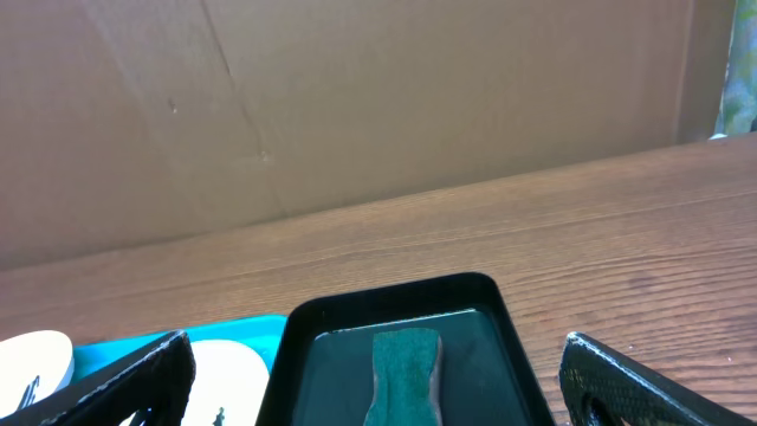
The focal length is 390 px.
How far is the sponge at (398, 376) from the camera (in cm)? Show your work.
Real size ≈ 4.6 cm
Edge pixels: (373, 376), (435, 377)
Apparent size = √((435 - 373)² + (377 - 376)²) = 62 px
Distance = focal length × real size / apparent size = 390 × 4.6 / 62 = 28.9 cm
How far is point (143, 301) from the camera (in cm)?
51.6
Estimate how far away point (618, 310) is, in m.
0.322
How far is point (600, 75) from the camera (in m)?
0.538
